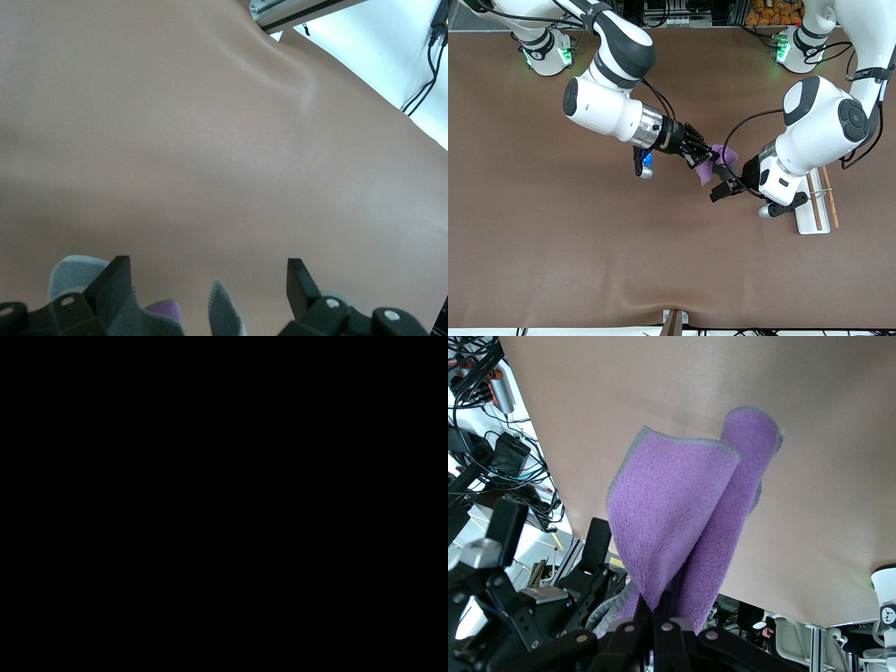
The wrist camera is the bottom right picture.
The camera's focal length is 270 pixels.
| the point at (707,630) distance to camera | 11.3 centimetres. |
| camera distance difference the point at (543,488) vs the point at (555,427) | 26.3 centimetres. |
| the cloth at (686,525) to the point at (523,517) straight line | 23.1 centimetres. |
